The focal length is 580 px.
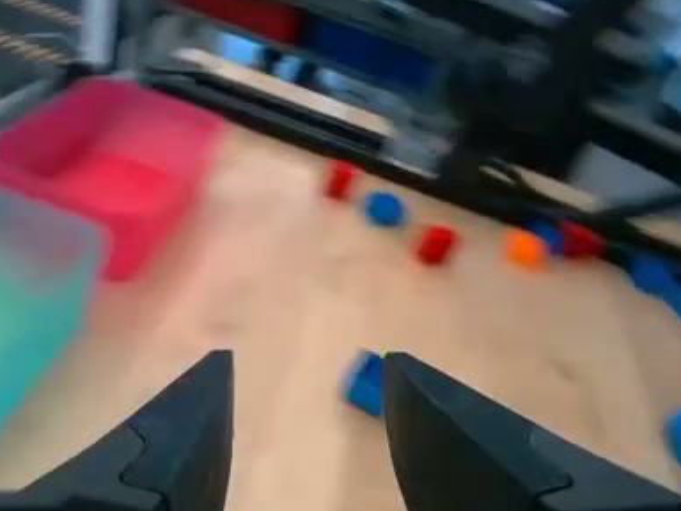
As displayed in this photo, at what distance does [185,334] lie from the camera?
377 mm

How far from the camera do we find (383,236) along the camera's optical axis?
562 millimetres

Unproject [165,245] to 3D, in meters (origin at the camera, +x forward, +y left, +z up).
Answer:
(0.443, 0.139, 0.008)

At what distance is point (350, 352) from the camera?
42.2cm

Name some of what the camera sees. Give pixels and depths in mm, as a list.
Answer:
- small blue block (367, 384): 371 mm

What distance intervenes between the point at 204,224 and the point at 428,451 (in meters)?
0.420

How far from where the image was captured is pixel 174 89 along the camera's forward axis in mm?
646

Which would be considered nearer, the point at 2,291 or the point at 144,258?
the point at 2,291

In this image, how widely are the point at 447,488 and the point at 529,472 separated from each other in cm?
1.8

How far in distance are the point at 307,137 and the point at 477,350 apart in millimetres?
310

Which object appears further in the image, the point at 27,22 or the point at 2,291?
the point at 27,22

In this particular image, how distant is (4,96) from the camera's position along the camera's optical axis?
205.1cm

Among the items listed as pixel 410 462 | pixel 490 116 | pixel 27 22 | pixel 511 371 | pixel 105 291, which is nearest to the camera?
pixel 410 462

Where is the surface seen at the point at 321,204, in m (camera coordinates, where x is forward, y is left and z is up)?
(0.573, 0.020, 0.049)

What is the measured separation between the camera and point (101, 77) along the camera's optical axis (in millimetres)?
481

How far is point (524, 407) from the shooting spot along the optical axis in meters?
0.439

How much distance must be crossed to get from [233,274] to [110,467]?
38.8 centimetres

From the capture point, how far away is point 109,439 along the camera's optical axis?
67 mm
